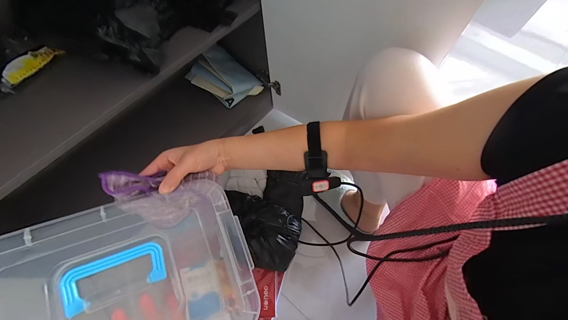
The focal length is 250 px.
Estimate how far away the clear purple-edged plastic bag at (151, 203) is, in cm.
35.2
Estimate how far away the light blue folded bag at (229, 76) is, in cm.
76.9
